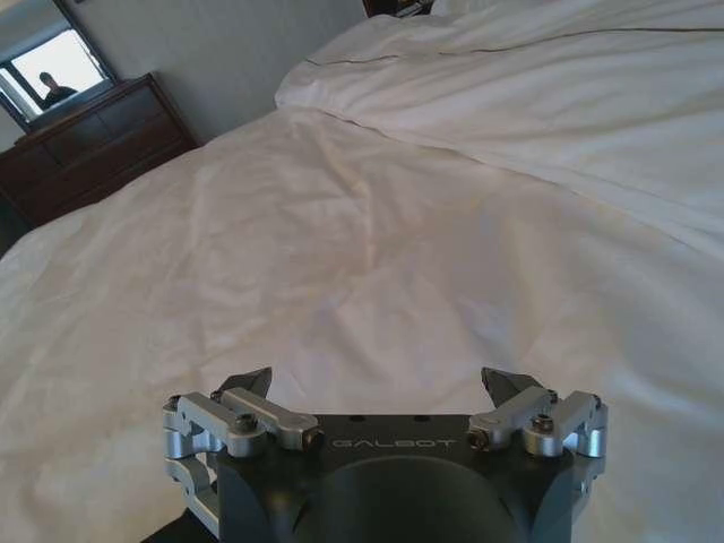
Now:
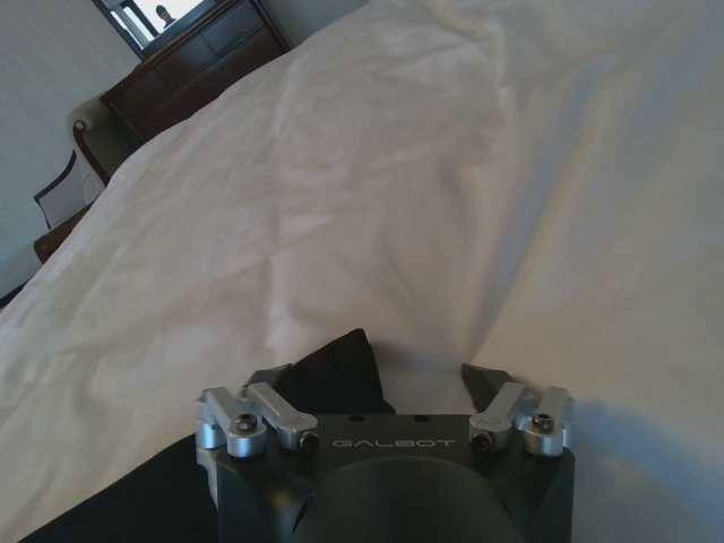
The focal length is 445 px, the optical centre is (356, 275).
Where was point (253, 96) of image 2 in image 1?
[164, 200]
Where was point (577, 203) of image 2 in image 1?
[405, 344]
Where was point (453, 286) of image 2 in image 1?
[336, 397]
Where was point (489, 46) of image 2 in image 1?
[361, 204]
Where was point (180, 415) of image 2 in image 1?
[136, 504]
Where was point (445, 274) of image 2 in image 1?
[331, 389]
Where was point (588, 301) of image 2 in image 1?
[408, 407]
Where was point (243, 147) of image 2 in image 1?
[161, 258]
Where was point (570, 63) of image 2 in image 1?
[410, 234]
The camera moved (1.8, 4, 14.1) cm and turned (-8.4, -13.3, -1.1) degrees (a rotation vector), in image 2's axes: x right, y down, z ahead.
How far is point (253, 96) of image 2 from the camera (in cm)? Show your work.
Match in image 1: (164, 200)
Lens distortion: small
Corrected for the turn = (164, 200) rotated by (8.4, 13.3, 1.1) degrees = (275, 136)
Disparity in y = 136 - 96 = 40 px
Pixels from centre = 136 - 275 = -139 px
Depth = (focal length * move down - pixels from centre * move ahead) / disparity = (445 * 4 - (-139) * 14.1) / 40 = (1780 - (-1959.9)) / 40 = 3739.9 / 40 = 93.5 cm
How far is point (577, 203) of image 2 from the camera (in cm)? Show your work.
Match in image 1: (405, 344)
Lens distortion: small
Corrected for the turn = (405, 344) rotated by (8.4, 13.3, 1.1) degrees = (512, 282)
Disparity in y = 282 - 203 = 79 px
Pixels from centre = 282 - 275 = 7 px
Depth = (focal length * move down - pixels from centre * move ahead) / disparity = (445 * 4 - 7 * 14.1) / 79 = (1780 - 98.7) / 79 = 1681.3 / 79 = 21.3 cm
